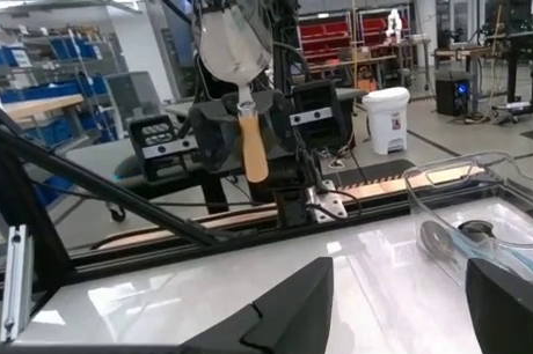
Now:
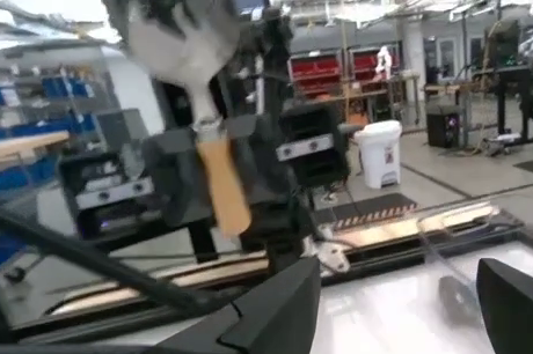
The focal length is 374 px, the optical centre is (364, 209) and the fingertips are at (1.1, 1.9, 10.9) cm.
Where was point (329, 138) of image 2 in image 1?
[329, 109]
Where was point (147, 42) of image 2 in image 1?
[209, 49]
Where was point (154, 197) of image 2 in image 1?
[198, 151]
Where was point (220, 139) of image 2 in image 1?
[254, 114]
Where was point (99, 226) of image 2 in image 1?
[155, 171]
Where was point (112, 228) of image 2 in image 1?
[165, 173]
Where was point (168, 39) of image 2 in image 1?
[224, 49]
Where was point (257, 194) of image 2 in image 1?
[274, 152]
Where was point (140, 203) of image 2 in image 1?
[187, 155]
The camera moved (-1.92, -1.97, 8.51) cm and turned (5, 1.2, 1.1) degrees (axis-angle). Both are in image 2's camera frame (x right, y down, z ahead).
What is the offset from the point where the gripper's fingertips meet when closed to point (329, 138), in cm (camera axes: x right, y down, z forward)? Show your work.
Match in image 1: (329, 109)
Lens distortion: small
With the camera's turn undone = (329, 109) rotated by (-5, -1.2, -1.1) degrees = (320, 144)
Disparity in x = 320 - 329 = -9 px, too small to triangulate
Depth ≈ 29.4 cm
Right of the camera = (x - centre x) * depth / focal length = (329 - 364) * 29.4 / 374 = -2.8 cm
Down from the camera = (y - centre y) * depth / focal length = (138 - 209) * 29.4 / 374 = -5.6 cm
From the fingertips = (right, down, depth) - fingertips = (-2.8, -5.6, 29.4) - (1.1, 1.9, 10.9) = (-3.9, -7.5, 18.5) cm
Between the fingers? no
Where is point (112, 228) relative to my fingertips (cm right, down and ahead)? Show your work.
Match in image 1: (165, 173)
Lens distortion: small
With the camera's turn undone = (165, 173) rotated by (-5, -1.2, -1.1) degrees = (155, 209)
Disparity in x = 155 - 112 = 43 px
Pixels from centre = 155 - 364 = -209 px
Depth = (focal length * move right - pixels from centre * move ahead) / disparity = (374 * (-1.92) - (-209) * 8.51) / 43 = (-718.08 - (-1778.59)) / 43 = 1060.51 / 43 = 24.7 cm
Right of the camera ≈ -16.8 cm
Down from the camera ≈ 1.3 cm
From the fingertips = (right, down, depth) - fingertips = (-16.8, 1.3, 24.7) - (1.1, 1.9, 10.9) = (-17.9, -0.6, 13.8) cm
Between the fingers? no
